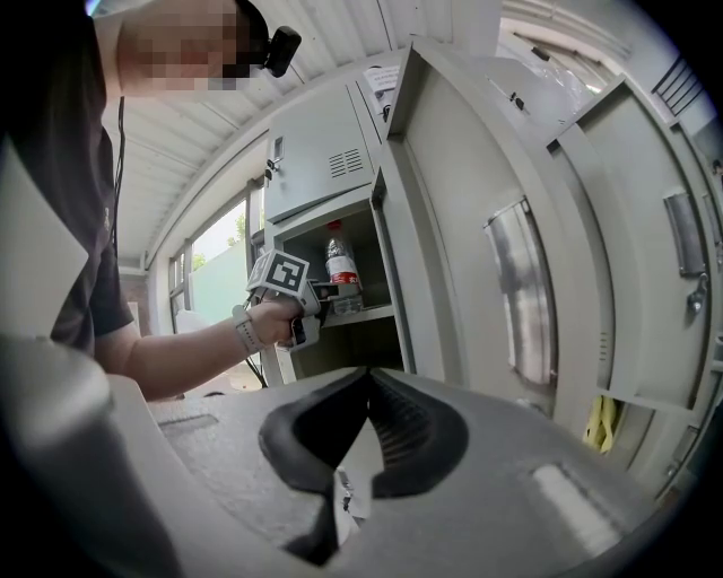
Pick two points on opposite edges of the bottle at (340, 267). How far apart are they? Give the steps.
Real size ~ 5.9 cm
Edges: (328, 270), (355, 265)
Apparent size = sqrt((355 - 328)**2 + (270 - 265)**2) = 27 px
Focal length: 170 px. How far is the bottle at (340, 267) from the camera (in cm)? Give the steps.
Depth = focal length * real size / apparent size = 170 * 5.9 / 27 = 37.1 cm
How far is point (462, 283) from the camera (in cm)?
12.5
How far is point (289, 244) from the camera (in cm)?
41.6
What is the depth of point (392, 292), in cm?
28.2
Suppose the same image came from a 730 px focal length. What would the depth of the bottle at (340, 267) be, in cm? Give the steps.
Depth = focal length * real size / apparent size = 730 * 5.9 / 27 = 159.5 cm
